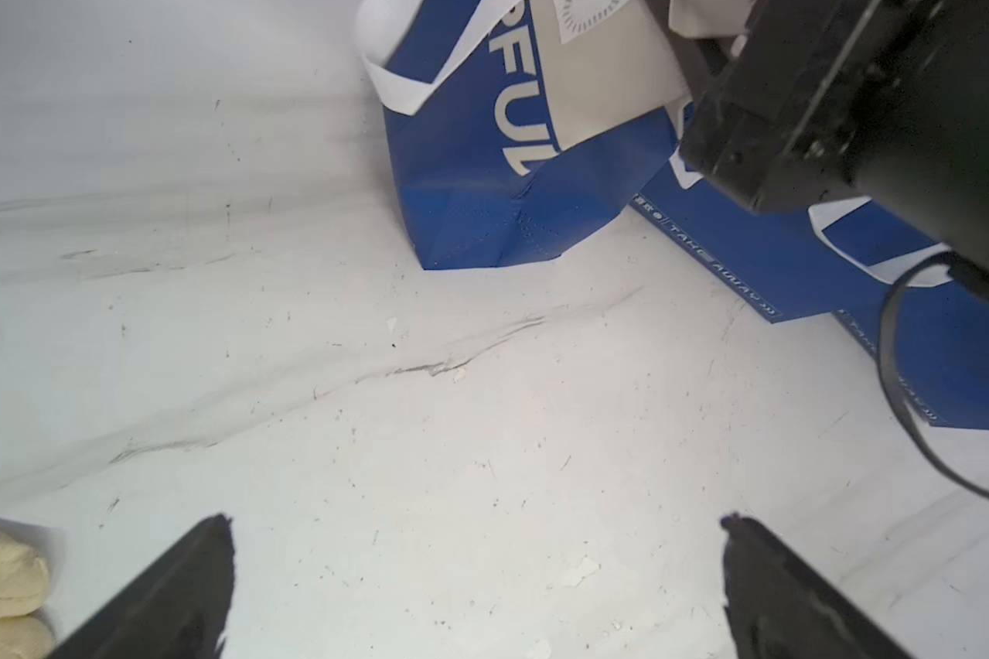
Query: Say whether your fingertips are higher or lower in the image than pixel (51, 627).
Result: higher
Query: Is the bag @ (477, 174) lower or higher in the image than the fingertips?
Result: higher
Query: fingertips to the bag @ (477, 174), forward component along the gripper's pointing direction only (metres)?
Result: 0.189 metres
